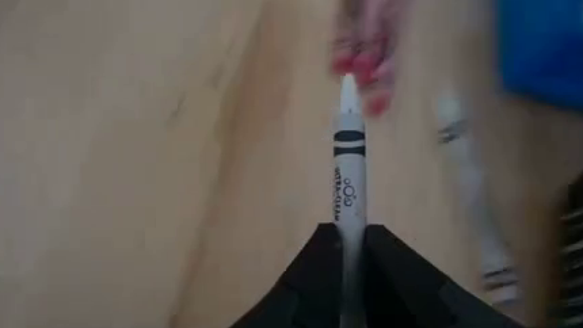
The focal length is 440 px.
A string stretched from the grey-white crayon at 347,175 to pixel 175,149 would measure 86 millimeters.
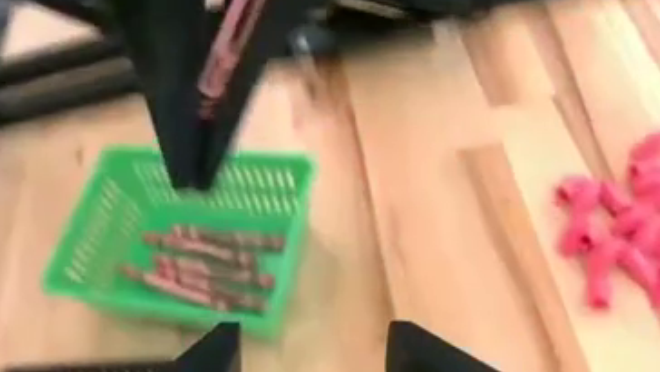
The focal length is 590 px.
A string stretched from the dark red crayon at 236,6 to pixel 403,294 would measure 222 millimeters.
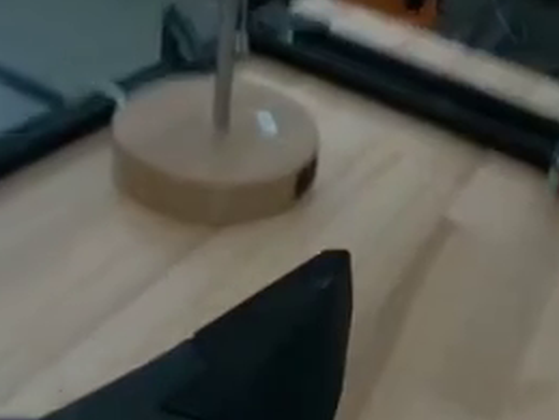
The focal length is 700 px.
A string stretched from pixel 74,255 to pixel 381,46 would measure 381 millimeters.
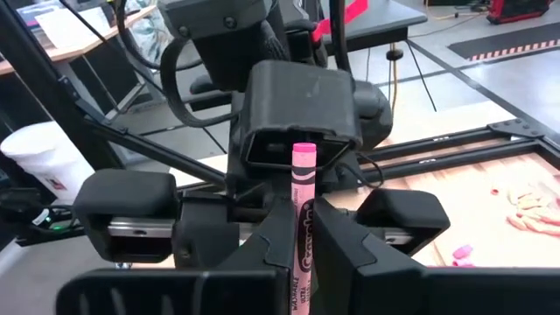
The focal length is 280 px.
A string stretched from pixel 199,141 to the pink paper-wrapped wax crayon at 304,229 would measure 2406 millimeters.
